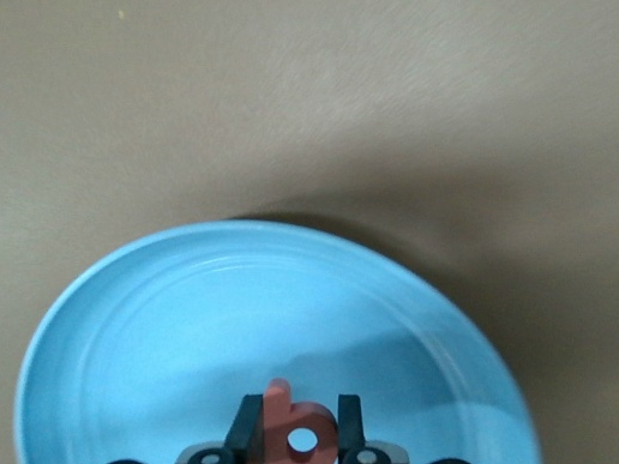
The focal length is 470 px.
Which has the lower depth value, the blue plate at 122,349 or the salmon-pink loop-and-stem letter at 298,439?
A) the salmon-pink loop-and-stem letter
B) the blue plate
A) the salmon-pink loop-and-stem letter
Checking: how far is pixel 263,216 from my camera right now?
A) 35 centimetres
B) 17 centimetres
B) 17 centimetres
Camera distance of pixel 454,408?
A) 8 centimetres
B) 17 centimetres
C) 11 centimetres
B) 17 centimetres
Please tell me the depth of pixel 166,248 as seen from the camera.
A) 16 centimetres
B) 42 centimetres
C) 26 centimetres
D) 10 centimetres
A) 16 centimetres
